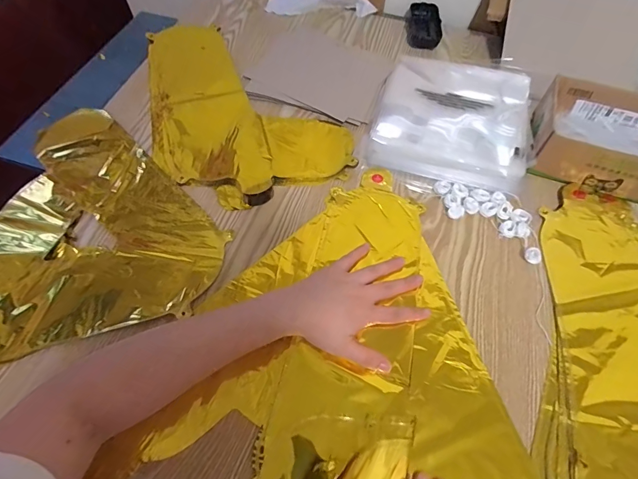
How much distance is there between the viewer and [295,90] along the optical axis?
23.15 inches

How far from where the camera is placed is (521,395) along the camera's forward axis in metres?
0.358

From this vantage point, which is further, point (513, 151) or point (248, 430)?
point (513, 151)

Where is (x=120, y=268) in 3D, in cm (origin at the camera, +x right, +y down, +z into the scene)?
(-22.7, 3.3, 41.3)

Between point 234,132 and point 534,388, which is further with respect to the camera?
point 234,132

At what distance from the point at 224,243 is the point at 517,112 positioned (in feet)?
1.523

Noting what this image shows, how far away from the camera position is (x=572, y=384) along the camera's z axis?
0.361 m

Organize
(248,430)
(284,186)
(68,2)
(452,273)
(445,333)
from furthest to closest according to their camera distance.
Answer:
1. (68,2)
2. (284,186)
3. (452,273)
4. (445,333)
5. (248,430)

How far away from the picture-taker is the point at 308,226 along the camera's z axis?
450mm

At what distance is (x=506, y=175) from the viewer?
0.479 meters

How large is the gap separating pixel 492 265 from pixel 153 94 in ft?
1.811

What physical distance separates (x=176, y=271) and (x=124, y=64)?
501 millimetres

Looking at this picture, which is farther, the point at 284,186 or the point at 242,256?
the point at 284,186

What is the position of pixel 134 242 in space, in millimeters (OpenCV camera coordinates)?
(-218, 3, 428)

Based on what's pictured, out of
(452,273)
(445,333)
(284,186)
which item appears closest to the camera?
(445,333)

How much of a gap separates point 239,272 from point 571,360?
366mm

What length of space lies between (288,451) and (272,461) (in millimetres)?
16

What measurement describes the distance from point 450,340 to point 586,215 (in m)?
0.250

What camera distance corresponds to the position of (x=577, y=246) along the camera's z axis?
440mm

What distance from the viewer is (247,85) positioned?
58.0 centimetres

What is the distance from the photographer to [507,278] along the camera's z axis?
0.422 metres

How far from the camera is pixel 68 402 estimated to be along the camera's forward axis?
288mm

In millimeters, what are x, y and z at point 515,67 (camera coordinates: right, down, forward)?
(324, -285, 599)
